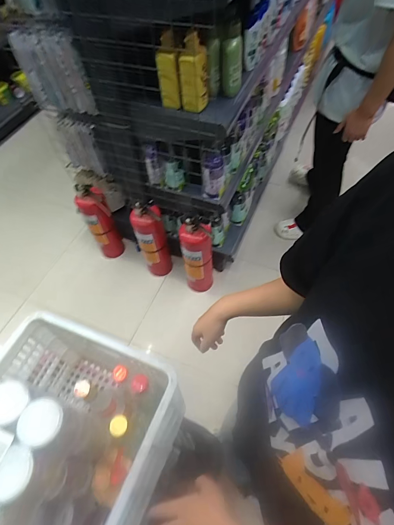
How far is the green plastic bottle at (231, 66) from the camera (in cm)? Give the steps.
Opposite edges: (232, 37), (231, 97)
True span ≈ 17.3 cm
Apparent span = √((232 - 231)² + (97 - 37)²) = 60 px
Focal length ≈ 320 px
Depth = focal length × true span / apparent span = 320 × 17.3 / 60 = 92.3 cm
